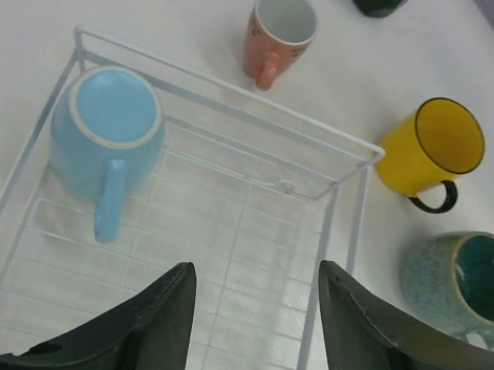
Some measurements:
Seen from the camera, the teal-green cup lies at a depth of 38.1 centimetres.
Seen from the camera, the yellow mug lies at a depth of 49.0 centimetres.
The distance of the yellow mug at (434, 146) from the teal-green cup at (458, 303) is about 20.1 centimetres.
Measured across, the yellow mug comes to 8.5 centimetres.
